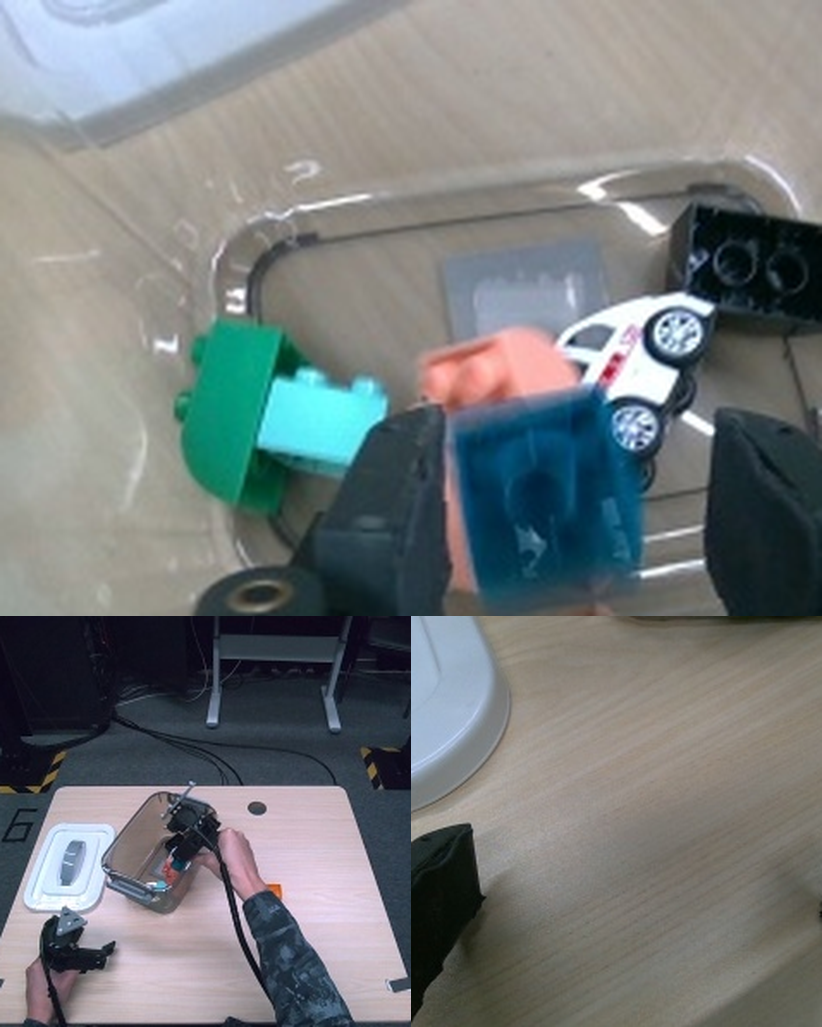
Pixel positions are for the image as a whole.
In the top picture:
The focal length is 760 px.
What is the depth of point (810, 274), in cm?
22.2
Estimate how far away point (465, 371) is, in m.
0.19
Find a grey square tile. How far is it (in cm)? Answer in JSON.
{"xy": [528, 291], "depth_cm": 24.2}
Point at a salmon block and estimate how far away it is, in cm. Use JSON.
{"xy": [476, 374], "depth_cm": 18.5}
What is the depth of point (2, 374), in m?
0.23
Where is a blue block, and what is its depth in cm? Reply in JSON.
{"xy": [549, 503], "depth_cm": 16.0}
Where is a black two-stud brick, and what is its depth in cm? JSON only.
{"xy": [761, 267], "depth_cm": 22.1}
